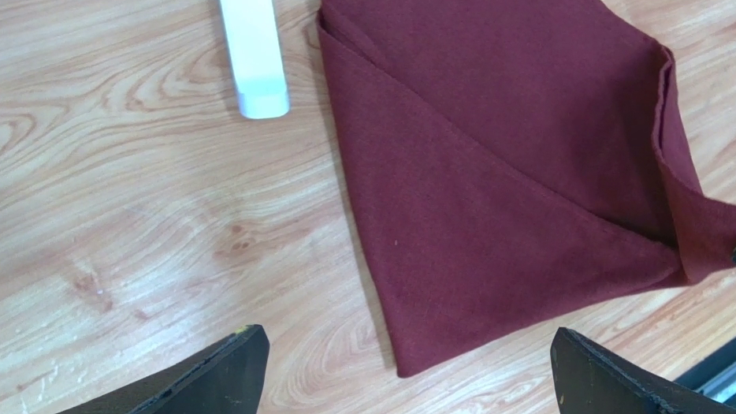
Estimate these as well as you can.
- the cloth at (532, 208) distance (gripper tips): 0.267 meters
